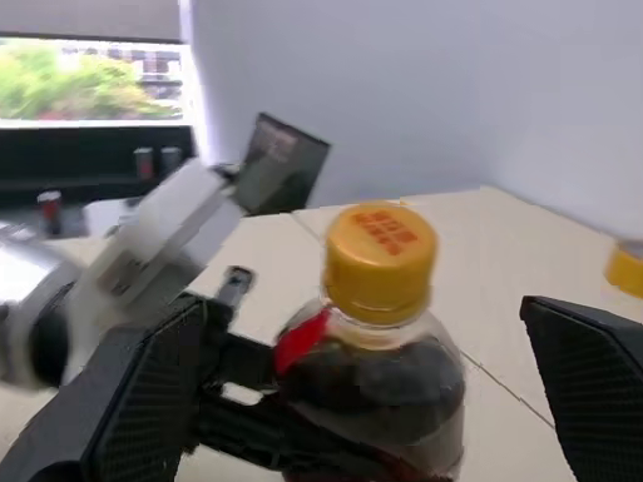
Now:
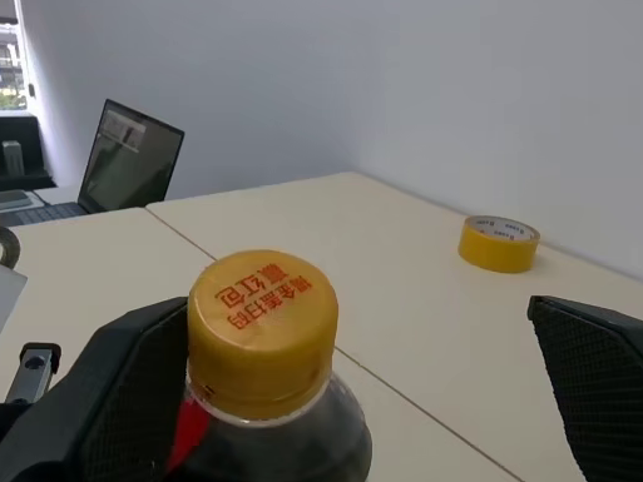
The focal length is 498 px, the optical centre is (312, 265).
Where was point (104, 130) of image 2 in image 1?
[254, 141]
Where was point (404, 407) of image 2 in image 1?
[541, 427]
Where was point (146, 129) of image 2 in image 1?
[295, 141]
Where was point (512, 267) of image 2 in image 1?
out of view
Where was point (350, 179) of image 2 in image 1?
[488, 194]
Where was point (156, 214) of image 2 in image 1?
[301, 221]
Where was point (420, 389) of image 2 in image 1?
hidden
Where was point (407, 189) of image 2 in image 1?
[550, 207]
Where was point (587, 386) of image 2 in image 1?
on the gripper
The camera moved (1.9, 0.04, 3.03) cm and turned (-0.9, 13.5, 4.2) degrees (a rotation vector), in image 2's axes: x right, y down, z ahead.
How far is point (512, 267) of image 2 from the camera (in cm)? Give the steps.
Match in image 1: out of view, so can't triangulate
Depth by eye ≈ 55.1 cm
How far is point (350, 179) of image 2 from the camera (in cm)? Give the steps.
Match in image 1: (488, 194)
Lens distortion: small
Corrected for the turn = (488, 194) rotated by (0.9, -13.5, -4.2) degrees = (359, 182)
Parallax in x = 359 - 350 = 9 px, too small to triangulate
Depth by eye ≈ 82.7 cm
